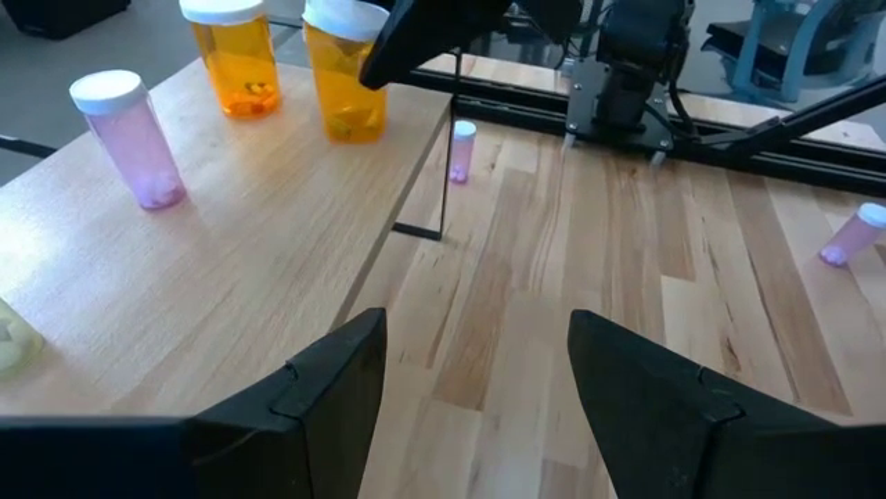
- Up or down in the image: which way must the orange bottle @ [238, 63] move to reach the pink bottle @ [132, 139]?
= down
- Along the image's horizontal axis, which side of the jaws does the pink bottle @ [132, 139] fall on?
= left
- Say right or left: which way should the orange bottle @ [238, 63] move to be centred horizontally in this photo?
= right
